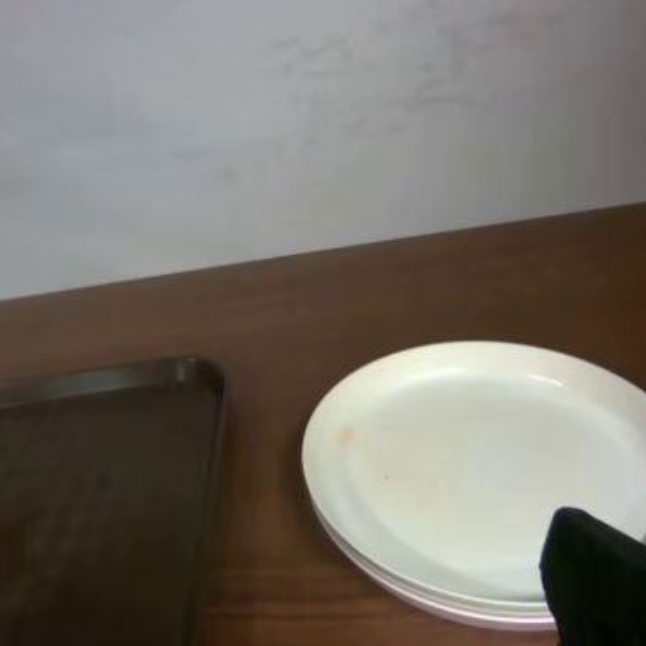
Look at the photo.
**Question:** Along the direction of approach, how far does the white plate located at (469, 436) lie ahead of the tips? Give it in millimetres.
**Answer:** ~202 mm

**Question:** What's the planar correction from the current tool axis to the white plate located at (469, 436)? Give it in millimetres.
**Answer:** 116 mm right, 126 mm down

